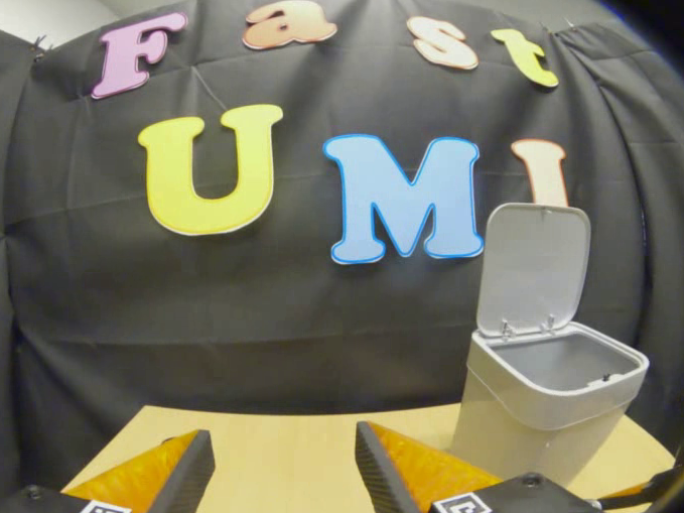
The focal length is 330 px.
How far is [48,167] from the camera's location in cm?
62.3

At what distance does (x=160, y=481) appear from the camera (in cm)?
7.0

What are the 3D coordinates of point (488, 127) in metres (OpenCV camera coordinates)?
(0.447, -0.431, 0.817)

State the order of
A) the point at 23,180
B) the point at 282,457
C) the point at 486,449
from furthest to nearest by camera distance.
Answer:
the point at 23,180 > the point at 282,457 > the point at 486,449

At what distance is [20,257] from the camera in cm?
60.8

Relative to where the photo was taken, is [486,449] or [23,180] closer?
[486,449]

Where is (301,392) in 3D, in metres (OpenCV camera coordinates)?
(-0.091, 0.390, 0.746)

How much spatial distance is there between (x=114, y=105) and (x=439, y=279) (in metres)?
1.044

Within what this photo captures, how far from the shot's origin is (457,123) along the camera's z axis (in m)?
0.802

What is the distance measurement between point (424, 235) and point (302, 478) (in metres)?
0.664

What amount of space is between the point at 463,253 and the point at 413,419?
48.0cm

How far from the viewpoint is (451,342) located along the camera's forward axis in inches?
31.66

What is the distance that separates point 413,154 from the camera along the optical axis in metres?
0.781

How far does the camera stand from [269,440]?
576mm

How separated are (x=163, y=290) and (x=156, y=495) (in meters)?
0.733

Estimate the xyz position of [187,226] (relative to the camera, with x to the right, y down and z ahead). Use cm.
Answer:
(-35.9, -8.8, 69.7)

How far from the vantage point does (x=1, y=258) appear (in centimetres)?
56.8

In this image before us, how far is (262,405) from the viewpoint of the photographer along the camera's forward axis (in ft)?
2.400

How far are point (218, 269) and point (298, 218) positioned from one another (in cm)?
23.3

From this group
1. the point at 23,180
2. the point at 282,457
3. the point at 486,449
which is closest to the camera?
the point at 486,449

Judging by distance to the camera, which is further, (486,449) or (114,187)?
(114,187)

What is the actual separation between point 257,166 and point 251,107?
0.626 ft
